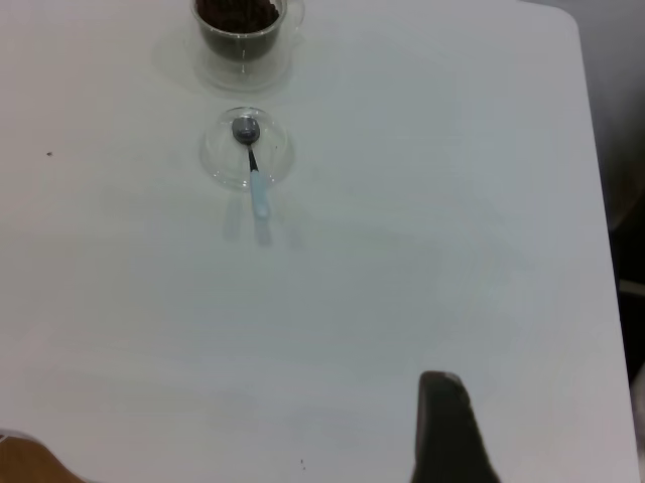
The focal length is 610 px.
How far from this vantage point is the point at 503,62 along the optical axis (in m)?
0.67

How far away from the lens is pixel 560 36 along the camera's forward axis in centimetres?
69.4

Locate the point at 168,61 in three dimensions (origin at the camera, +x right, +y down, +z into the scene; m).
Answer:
(-0.149, -0.188, 0.622)

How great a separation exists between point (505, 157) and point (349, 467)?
333 mm

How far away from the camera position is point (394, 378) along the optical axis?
1.564ft

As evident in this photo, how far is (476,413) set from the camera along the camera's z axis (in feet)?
1.54

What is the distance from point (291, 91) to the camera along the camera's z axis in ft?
2.03

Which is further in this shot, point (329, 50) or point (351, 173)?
point (329, 50)

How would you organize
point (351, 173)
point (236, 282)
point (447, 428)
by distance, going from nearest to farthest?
point (447, 428) < point (236, 282) < point (351, 173)

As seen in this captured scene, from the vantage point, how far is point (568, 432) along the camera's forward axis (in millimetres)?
468

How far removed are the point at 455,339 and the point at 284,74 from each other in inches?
12.54

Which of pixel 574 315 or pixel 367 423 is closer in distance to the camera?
pixel 367 423

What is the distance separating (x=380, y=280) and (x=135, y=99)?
0.29m

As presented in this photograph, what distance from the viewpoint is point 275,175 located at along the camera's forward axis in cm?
56.4

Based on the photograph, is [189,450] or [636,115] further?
[636,115]

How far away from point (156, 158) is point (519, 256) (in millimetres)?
337

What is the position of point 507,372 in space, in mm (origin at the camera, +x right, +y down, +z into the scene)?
(151, 99, 488)

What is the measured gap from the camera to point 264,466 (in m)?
0.44

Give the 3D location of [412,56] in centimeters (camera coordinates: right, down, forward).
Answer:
(10.2, -20.4, 65.8)

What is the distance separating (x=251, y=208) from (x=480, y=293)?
8.31 inches

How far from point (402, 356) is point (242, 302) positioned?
5.34 inches

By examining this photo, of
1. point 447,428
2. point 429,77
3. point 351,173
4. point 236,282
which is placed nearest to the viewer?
point 447,428

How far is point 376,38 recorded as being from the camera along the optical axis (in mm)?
666
